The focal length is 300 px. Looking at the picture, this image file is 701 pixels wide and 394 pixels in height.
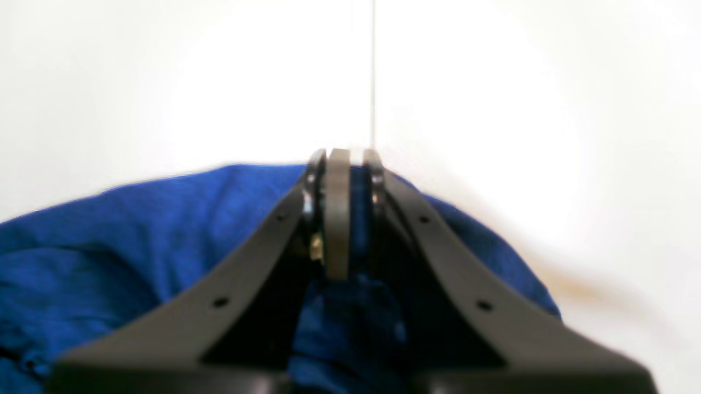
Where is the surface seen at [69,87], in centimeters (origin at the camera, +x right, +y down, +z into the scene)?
(-16.6, -6.5, 17.5)

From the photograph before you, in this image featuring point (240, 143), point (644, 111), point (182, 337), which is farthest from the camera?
point (240, 143)

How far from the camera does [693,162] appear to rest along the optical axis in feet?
0.357

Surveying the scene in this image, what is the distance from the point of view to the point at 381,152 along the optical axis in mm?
136

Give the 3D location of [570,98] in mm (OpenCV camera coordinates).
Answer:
(86, -39, 117)

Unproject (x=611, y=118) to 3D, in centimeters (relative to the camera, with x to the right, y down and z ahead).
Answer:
(10.0, -3.0, 11.4)

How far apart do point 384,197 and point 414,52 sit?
7.2 cm

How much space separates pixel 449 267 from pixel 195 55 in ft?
0.527

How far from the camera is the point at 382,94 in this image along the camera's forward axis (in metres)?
0.133

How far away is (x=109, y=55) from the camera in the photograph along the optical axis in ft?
0.546

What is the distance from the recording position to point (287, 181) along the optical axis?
143 millimetres

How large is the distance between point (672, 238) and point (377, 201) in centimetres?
11.7

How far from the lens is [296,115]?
0.471 feet

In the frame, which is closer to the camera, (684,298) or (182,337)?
(182,337)

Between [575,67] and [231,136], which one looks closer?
[575,67]

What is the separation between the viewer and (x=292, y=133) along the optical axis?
0.145 metres

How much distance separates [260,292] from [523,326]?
4.9cm

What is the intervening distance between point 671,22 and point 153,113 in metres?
0.232

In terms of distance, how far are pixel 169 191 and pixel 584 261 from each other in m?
0.199

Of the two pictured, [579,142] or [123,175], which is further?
[123,175]

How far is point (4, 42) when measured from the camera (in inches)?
7.28

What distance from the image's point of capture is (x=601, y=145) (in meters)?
0.116

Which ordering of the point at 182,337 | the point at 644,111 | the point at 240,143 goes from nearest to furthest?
1. the point at 182,337
2. the point at 644,111
3. the point at 240,143
